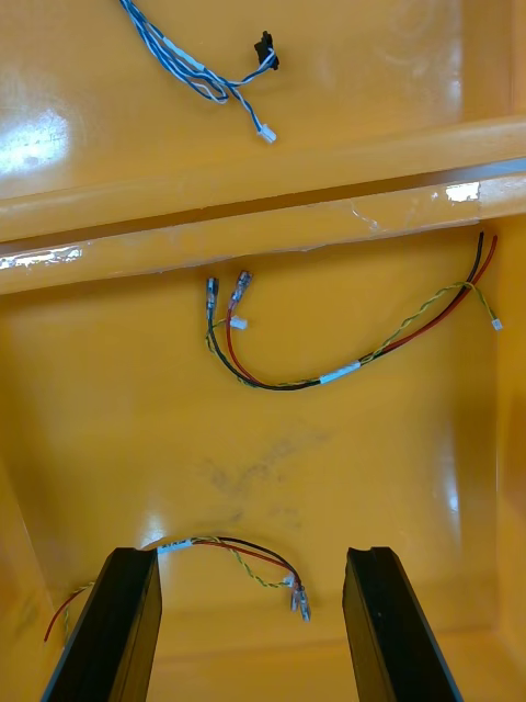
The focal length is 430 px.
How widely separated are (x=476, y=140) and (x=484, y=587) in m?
0.279

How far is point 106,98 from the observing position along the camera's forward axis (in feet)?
0.686

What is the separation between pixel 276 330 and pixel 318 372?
34 mm

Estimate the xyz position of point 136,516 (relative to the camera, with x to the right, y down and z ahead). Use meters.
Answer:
(-0.074, 0.105, 0.273)

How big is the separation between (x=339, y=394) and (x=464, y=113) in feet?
0.513

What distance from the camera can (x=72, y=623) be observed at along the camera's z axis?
297 millimetres

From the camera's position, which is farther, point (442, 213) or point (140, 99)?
point (140, 99)

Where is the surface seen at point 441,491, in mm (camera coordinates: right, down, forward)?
(116, 88, 266)

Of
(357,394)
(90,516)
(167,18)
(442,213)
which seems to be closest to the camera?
(442,213)

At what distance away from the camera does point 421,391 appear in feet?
0.816

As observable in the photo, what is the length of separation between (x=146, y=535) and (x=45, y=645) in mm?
101

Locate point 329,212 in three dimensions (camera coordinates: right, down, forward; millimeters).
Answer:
(28, -51, 161)

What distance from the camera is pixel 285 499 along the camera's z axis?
26.8cm

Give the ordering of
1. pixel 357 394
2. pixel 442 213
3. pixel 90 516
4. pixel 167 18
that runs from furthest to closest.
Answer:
pixel 90 516 → pixel 357 394 → pixel 167 18 → pixel 442 213

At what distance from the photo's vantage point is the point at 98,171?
0.218 metres

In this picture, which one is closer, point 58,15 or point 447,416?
point 58,15

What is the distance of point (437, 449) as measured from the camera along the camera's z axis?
0.848 ft

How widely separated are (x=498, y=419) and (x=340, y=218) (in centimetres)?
16.9

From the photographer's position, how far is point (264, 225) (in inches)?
6.40

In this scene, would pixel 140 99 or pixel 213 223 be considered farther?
pixel 140 99

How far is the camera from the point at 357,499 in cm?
26.8

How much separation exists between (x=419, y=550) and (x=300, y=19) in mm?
306

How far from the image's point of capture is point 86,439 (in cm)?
25.9
